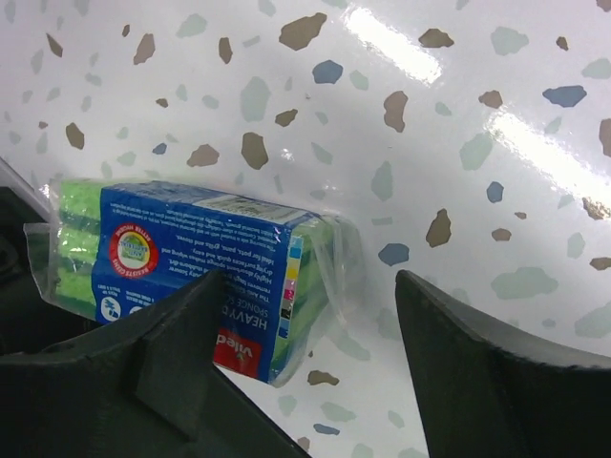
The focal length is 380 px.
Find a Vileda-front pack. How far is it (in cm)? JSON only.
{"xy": [130, 242], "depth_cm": 15.9}
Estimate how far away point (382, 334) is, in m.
0.205
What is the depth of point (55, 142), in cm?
25.7
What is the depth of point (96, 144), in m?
0.246
